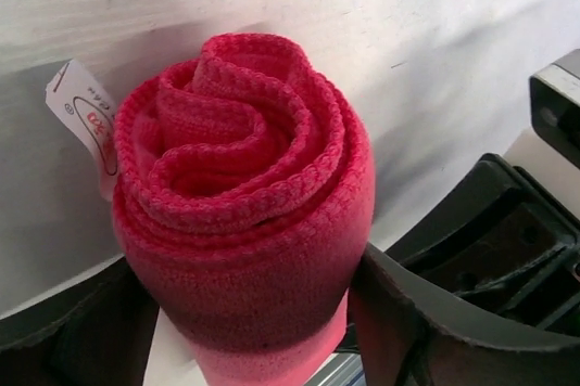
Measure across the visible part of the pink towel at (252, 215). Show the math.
Real size ≈ 6.1 cm
Endpoints: (145, 286), (367, 141)
Size in the image = √((367 − 145)² + (286 − 141)²) = 265 px
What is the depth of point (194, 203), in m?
0.085
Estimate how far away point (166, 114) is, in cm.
10.3
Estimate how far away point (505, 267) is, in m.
0.178
